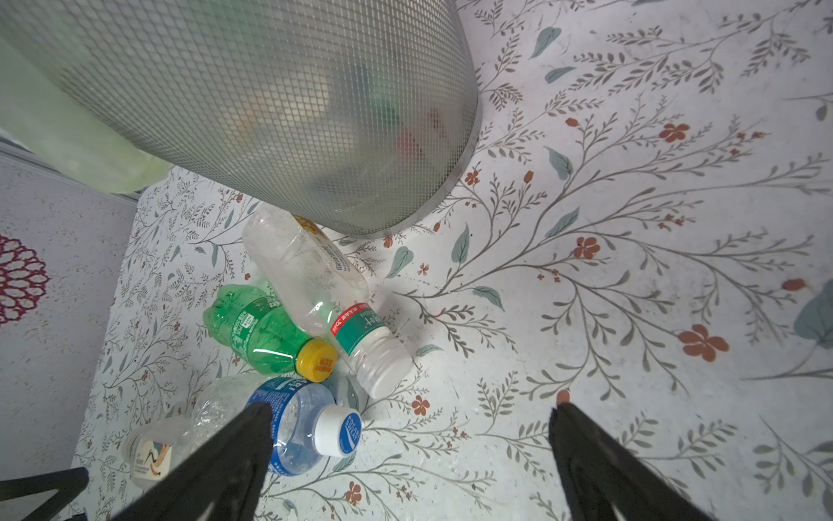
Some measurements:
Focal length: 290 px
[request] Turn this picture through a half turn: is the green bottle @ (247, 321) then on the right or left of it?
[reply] right
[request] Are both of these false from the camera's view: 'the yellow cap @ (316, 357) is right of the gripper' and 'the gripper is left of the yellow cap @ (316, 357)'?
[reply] yes
